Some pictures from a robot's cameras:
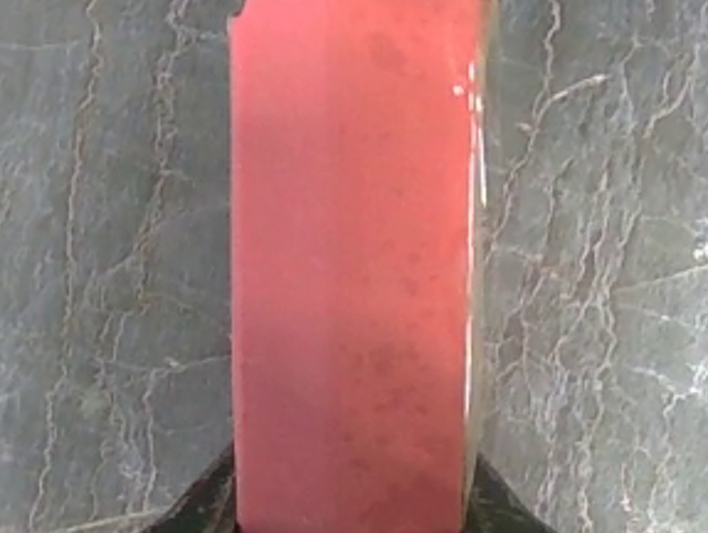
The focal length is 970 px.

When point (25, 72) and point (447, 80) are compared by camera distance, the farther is point (25, 72).
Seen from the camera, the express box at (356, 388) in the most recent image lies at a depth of 4.0 inches.
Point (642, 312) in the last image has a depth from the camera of 6.9 inches.
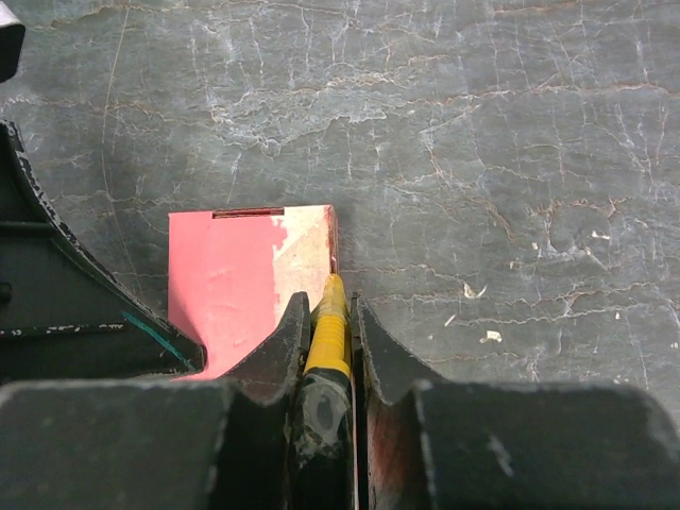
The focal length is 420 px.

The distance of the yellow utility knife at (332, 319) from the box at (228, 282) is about 3.5 inches.
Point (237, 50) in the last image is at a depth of 9.3 inches.
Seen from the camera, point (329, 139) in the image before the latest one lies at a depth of 3.9 inches.
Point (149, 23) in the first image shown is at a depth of 7.2 inches.
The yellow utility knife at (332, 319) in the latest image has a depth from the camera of 4.7 inches.
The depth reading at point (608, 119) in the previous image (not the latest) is 6.8 inches.
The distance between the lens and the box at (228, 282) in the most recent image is 7.6 inches.
